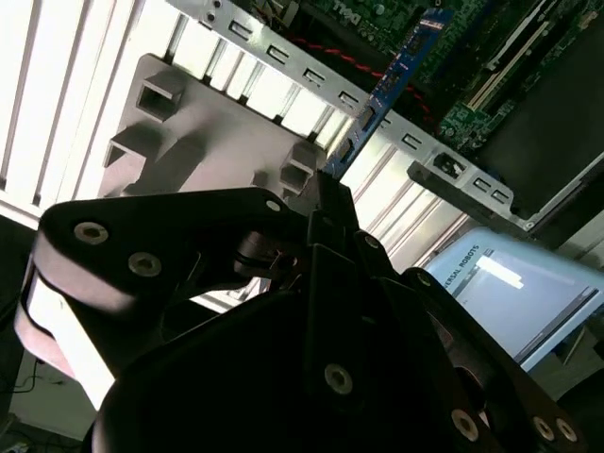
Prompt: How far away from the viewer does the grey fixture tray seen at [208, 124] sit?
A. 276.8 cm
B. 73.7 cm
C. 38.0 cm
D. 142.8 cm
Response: C

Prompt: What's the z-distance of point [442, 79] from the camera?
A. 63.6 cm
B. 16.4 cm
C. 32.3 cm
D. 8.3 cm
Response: C

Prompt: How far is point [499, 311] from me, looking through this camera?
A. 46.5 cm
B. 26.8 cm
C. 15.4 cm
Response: A

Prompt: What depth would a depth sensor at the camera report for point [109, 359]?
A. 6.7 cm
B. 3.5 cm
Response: A

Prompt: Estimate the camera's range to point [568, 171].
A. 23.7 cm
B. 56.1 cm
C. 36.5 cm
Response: A

